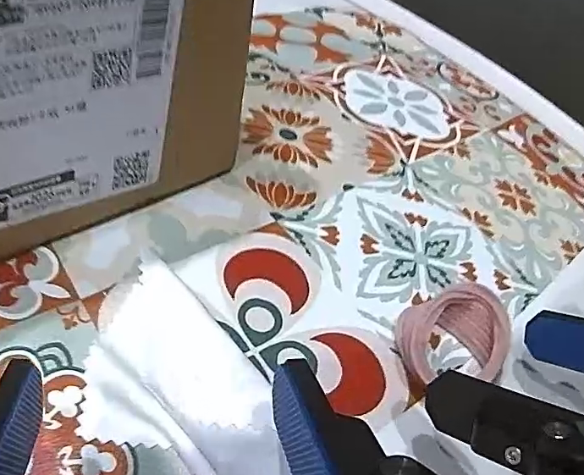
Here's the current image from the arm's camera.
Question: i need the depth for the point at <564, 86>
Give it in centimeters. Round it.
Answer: Around 41 centimeters.

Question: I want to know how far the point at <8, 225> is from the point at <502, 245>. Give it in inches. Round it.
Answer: Around 9 inches.

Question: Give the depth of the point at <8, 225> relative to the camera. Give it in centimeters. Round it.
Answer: Around 17 centimeters.

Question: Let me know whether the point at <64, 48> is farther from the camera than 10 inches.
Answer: Nope.

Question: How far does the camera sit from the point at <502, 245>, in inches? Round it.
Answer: Around 10 inches.

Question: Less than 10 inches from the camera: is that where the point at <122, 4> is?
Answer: Yep.

